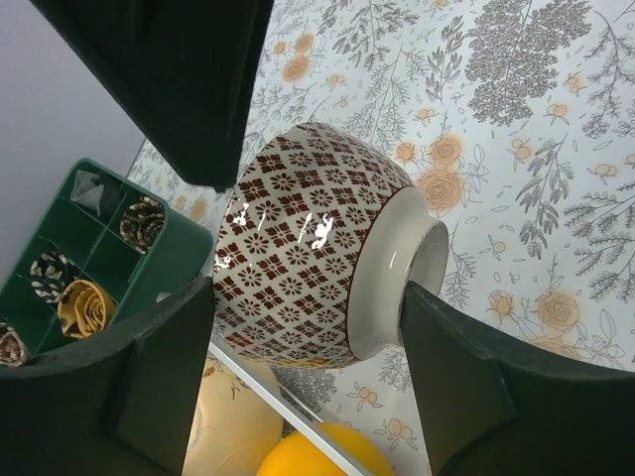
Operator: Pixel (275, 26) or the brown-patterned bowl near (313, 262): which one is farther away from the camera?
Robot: pixel (275, 26)
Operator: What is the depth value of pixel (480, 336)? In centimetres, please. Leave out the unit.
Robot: 9.0
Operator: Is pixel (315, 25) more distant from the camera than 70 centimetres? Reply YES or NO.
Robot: NO
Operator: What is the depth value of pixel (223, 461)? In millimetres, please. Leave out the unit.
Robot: 283
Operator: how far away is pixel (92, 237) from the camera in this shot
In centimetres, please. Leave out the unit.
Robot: 56.4
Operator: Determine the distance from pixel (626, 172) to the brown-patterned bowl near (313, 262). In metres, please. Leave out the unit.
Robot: 0.304
